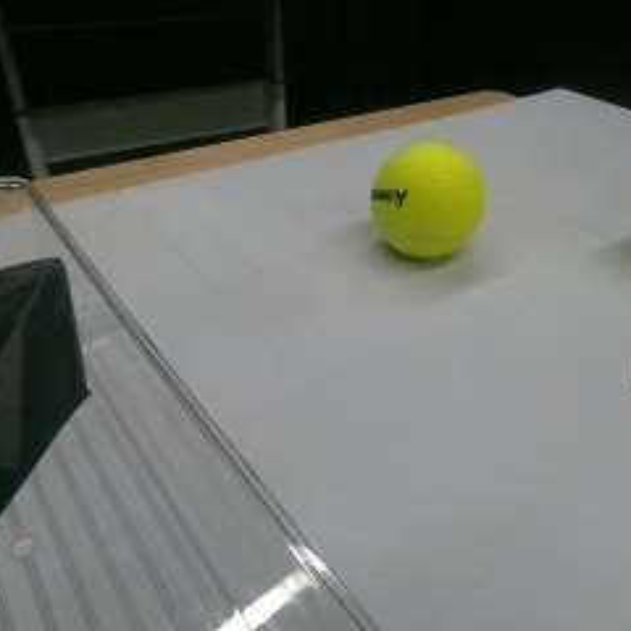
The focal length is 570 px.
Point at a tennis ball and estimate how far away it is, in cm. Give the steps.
Pixel: (427, 190)
Edge pixels: (372, 199), (485, 199)
Apparent size = 485 - 372 = 113 px
True size ~ 6.4 cm
Distance = focal length * true size / apparent size = 570 * 6.4 / 113 = 32.3 cm
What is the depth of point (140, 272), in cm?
32.7
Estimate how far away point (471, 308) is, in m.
0.308
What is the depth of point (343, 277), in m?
0.329
